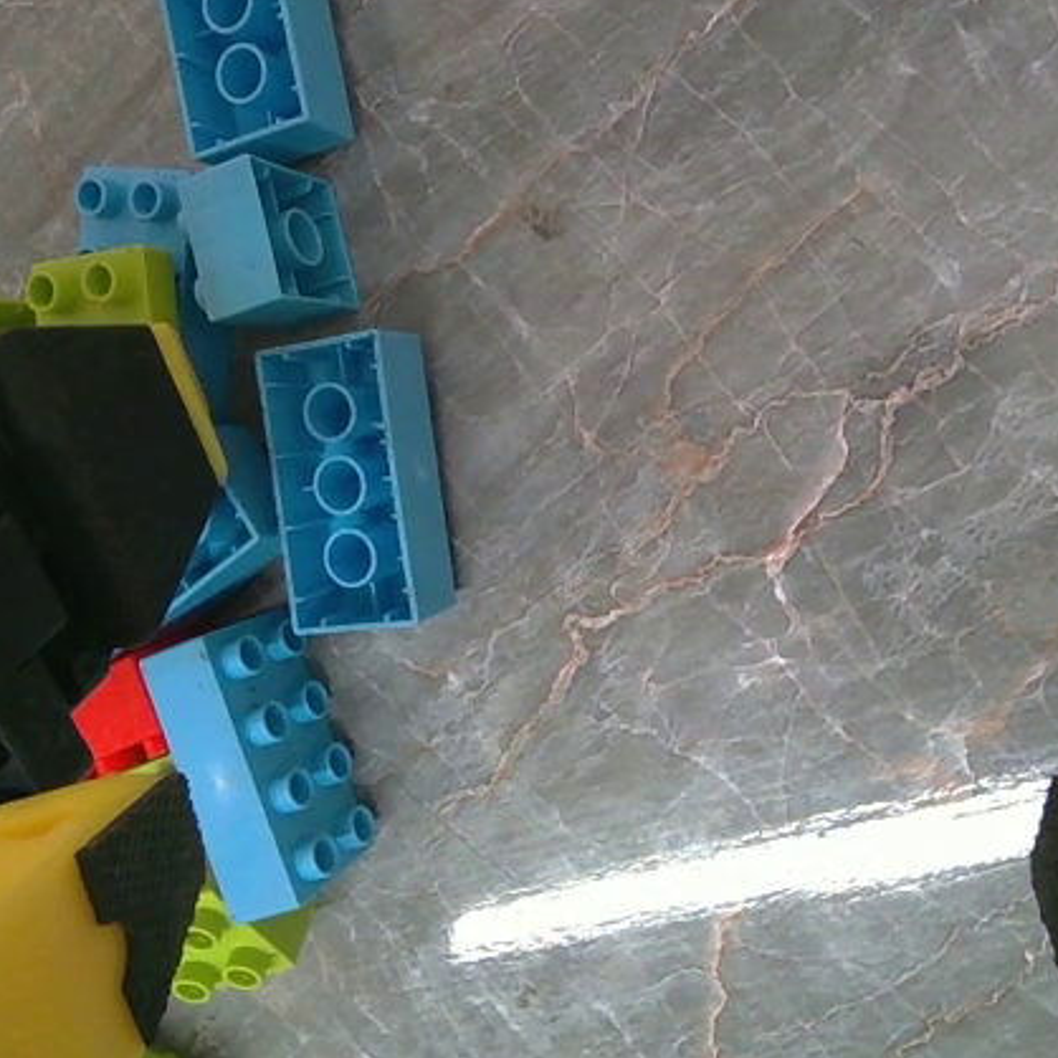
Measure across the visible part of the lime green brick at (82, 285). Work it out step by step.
Real size ≈ 3.3 cm
Endpoints: (28, 287), (173, 284)
Size in the image = √((173 − 28)² + (287 − 284)²) = 145 px
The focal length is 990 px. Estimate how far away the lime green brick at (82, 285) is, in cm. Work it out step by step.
Distance from the camera = focal length × real size / size in the image = 990 × 3.3 / 145 = 22.5 cm
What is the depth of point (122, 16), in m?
0.253
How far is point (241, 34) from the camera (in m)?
0.219
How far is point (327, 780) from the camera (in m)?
0.233
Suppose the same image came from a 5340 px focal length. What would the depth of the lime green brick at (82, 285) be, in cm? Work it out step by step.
Distance from the camera = focal length × real size / size in the image = 5340 × 3.3 / 145 = 121.5 cm
